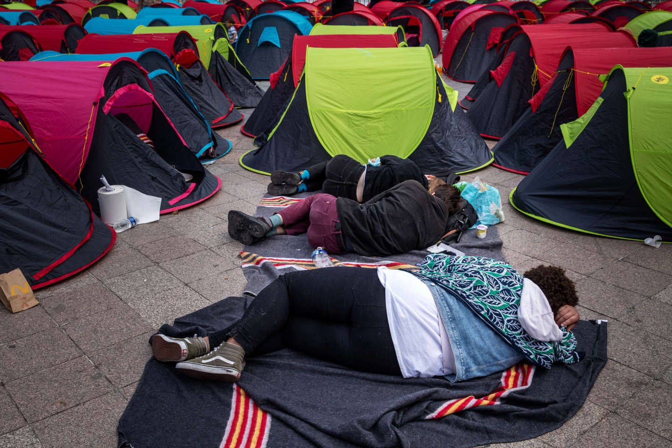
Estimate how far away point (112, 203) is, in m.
4.770
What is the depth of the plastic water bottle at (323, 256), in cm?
421.1
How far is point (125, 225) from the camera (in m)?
4.781
